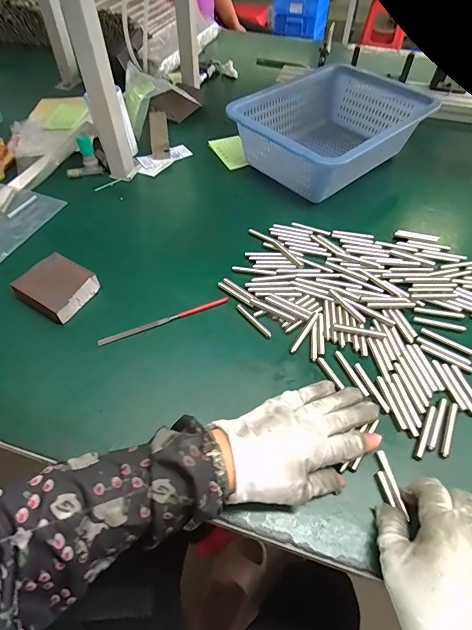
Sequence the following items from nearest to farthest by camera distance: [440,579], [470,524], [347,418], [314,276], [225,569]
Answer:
[440,579] → [470,524] → [347,418] → [314,276] → [225,569]

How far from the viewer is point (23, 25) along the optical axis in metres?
1.060

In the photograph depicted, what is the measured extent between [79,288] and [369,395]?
0.354 m

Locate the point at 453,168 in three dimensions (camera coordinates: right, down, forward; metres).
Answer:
(0.410, -0.275, 0.683)

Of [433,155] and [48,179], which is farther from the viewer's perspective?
[433,155]

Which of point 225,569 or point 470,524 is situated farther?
point 225,569

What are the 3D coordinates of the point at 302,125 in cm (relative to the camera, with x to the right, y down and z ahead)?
(13.1, -37.5, 71.7)

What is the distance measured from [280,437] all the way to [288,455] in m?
0.016

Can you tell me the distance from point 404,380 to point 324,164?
0.308 metres

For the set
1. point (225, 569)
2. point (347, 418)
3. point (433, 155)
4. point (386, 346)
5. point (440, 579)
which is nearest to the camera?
point (440, 579)

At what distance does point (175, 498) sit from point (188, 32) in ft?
2.819

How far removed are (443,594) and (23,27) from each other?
1.522 meters

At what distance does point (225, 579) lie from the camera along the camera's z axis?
0.832 metres

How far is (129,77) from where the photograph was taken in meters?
0.706

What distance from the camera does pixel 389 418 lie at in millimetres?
365

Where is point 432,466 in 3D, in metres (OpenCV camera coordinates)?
(0.182, 0.140, 0.335)

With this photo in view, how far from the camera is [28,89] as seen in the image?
119.3 cm

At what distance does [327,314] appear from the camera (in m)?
0.438

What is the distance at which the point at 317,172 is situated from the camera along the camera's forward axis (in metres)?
0.525

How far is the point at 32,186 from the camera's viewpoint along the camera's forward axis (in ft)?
1.992

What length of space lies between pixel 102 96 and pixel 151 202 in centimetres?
16.2

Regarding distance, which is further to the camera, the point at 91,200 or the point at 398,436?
the point at 91,200

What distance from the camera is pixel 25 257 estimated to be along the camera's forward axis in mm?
507
